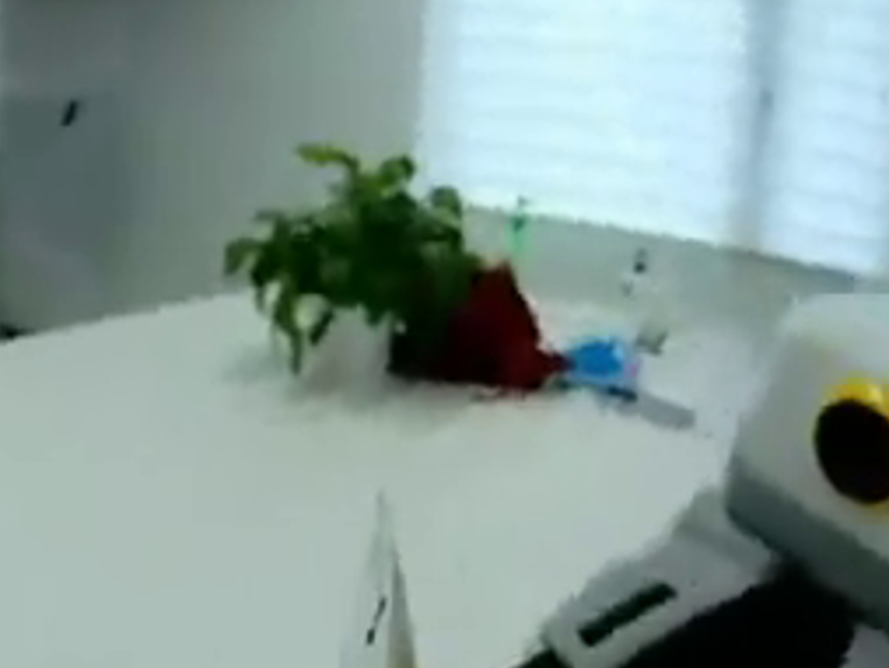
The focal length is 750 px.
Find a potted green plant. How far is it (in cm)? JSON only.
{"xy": [376, 257], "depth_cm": 104.2}
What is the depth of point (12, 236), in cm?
364.5
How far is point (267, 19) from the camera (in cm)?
270.2
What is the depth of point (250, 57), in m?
2.783
